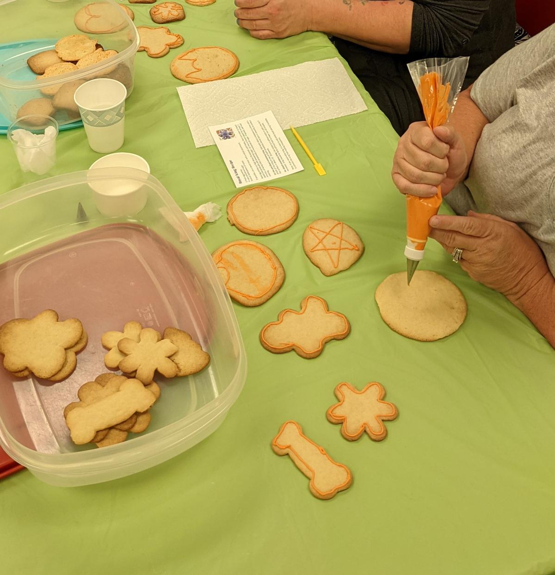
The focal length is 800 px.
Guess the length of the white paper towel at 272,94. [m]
0.256 m

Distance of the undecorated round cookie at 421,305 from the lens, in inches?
37.4 in

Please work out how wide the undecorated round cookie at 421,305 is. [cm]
11.1 cm

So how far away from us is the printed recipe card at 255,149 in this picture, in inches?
43.8 in

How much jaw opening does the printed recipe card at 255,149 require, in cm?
11.3 cm

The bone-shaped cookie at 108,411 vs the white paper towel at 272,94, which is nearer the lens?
the bone-shaped cookie

